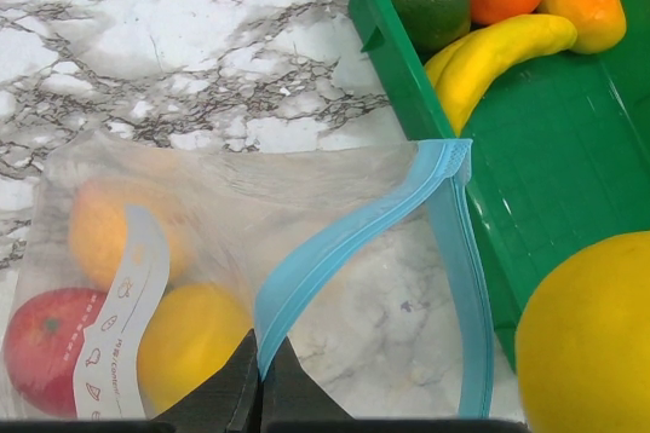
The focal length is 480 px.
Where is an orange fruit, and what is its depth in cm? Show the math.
Location: (496, 1)
Endpoints: (471, 4), (539, 4)
Apparent span = 539 - 471 = 68 px
True span: about 5.5 cm
Distance = focal length * true span / apparent span = 480 * 5.5 / 68 = 38.8 cm
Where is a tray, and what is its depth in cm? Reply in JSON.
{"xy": [571, 159], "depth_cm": 41.8}
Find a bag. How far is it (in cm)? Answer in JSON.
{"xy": [177, 248], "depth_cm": 31.8}
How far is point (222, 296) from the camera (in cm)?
27.8
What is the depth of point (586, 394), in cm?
11.0
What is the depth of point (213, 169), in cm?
35.6
